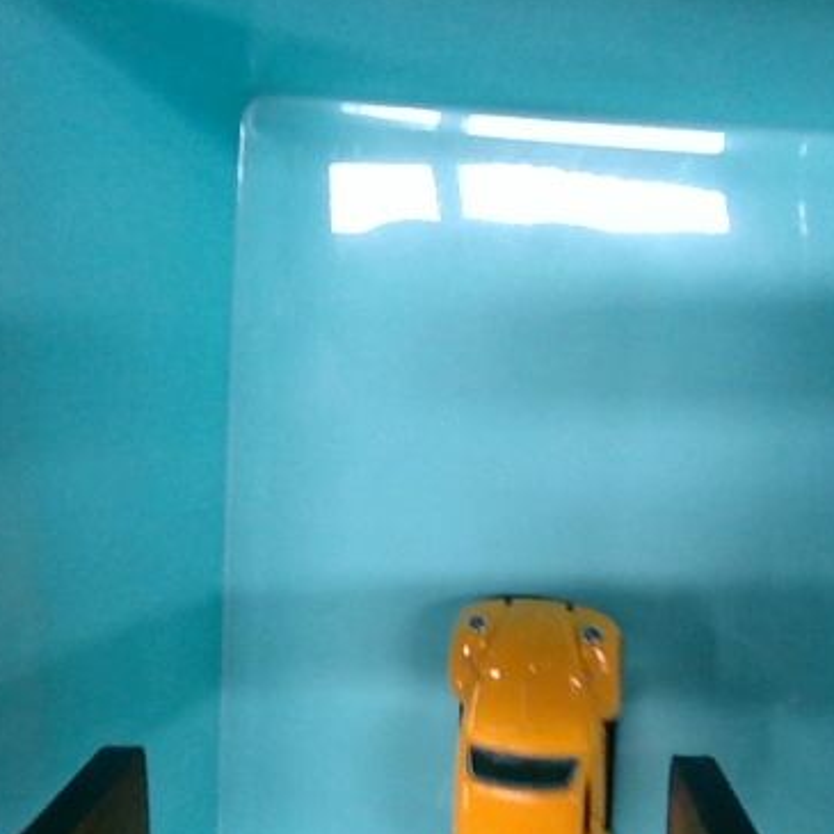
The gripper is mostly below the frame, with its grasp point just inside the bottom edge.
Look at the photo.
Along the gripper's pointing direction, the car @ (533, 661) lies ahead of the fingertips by 76 millimeters.
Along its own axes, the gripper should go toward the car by 28 millimeters to the right and 4 millimeters up.
